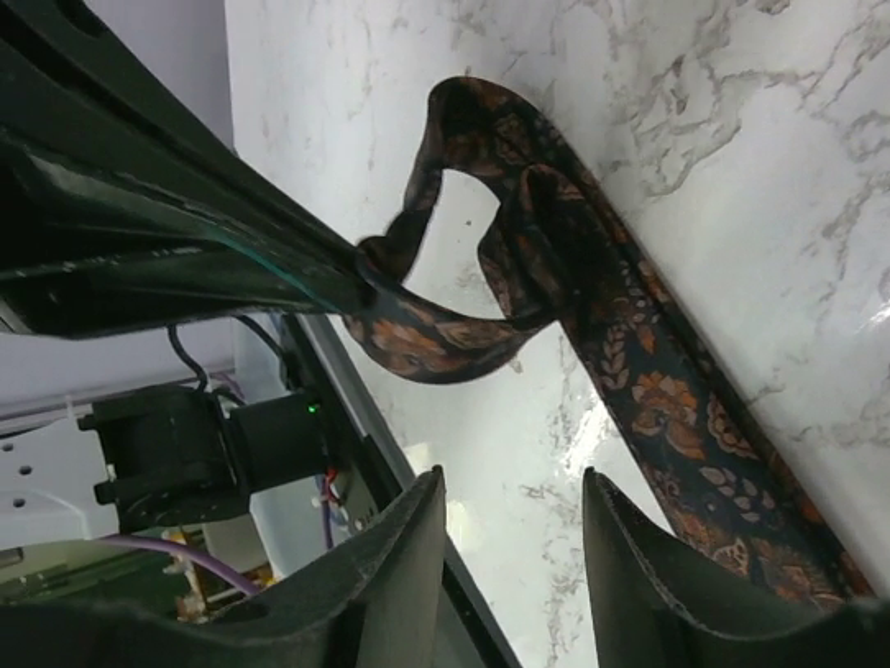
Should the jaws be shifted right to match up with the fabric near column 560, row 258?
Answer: Yes.
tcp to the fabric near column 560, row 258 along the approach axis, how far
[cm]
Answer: 7.7
